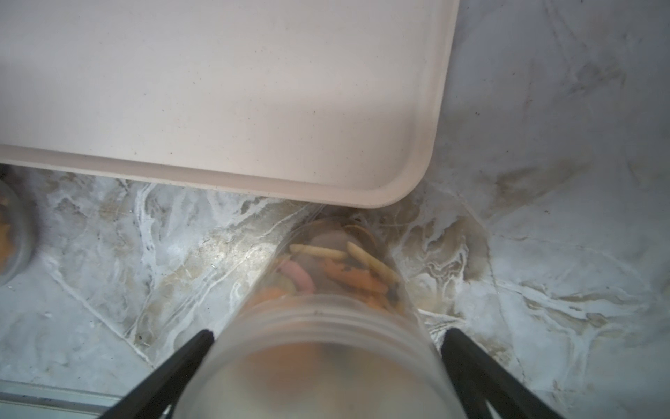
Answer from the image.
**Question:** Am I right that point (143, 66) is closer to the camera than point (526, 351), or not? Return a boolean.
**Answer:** true

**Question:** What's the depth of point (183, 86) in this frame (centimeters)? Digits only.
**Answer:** 14.0

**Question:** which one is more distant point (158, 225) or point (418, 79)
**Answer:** point (158, 225)

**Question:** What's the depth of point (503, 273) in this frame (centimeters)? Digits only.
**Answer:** 15.9

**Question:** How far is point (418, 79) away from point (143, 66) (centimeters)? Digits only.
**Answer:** 16.2

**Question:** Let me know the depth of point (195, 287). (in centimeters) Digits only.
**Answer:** 16.8

